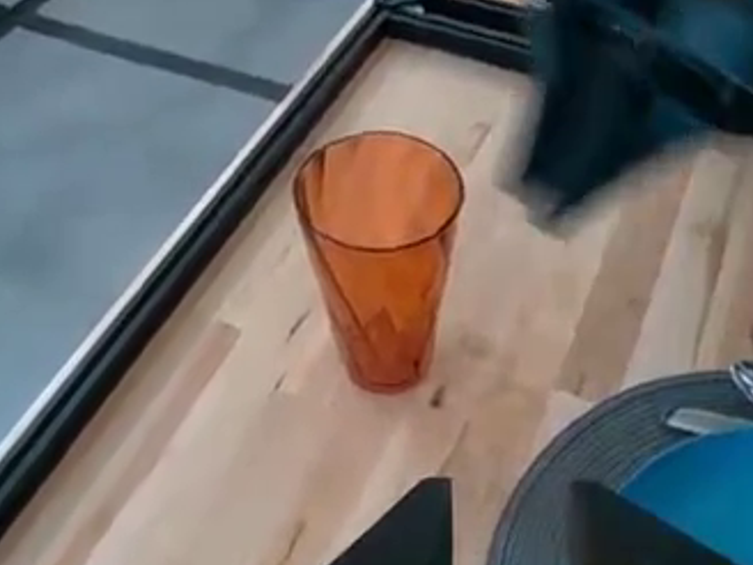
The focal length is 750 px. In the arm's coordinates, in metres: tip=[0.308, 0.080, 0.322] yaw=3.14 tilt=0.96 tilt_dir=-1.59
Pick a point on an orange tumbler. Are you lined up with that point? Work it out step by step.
Orange tumbler: at (382, 253)
Where the gripper would land, going straight down: below the image
Error right in the image ~ -0.037 m
Error up in the image ~ 0.233 m
Image right, in the arm's axes = (cos(yaw), sin(yaw)) = (cos(3.14), sin(3.14)) = (-1.000, 0.002)
Image up, in the arm's axes = (-sin(yaw), cos(yaw)) = (-0.002, -1.000)
Move = error right * image right + error up * image up = -0.037 * (-1.000, 0.002) + 0.233 * (-0.002, -1.000) = (0.037, -0.233) m
New position = tip + move = (0.308, 0.080) + (0.037, -0.233) = (0.345, -0.153) m
Length of the move = sqrt(0.037**2 + (-0.233)**2) = 0.236 m
Lined up (within 0.02 m)? 0.236 >= 0.02, so no
